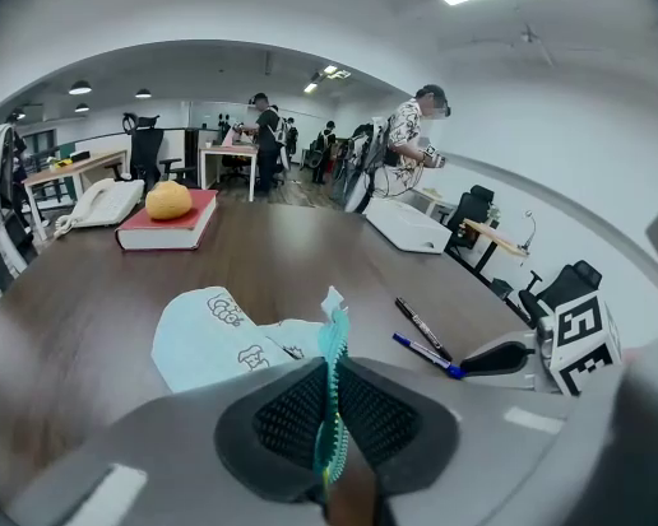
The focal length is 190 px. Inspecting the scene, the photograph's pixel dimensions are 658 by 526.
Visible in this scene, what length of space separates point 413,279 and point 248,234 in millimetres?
407

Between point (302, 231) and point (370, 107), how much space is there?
5.124m

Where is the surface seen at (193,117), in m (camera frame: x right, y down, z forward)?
(-3.412, -3.662, 3.530)

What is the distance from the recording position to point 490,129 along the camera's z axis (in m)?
1.869

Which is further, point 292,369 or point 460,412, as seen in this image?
point 292,369

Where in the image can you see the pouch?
(217,338)

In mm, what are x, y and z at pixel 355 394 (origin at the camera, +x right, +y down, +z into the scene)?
(13, 68, 86)

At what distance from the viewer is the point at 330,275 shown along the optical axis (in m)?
0.371

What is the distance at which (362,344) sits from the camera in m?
0.250

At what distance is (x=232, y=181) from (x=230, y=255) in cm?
409.5

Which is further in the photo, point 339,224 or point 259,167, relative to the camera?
point 259,167

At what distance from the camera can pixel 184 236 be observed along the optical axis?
0.323m

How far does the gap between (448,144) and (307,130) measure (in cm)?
415.5

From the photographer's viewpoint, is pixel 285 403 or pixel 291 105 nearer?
pixel 285 403

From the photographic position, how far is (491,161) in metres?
1.970

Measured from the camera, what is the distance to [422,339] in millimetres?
277

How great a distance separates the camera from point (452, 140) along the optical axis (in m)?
2.452

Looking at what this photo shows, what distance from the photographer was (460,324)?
32.5 centimetres
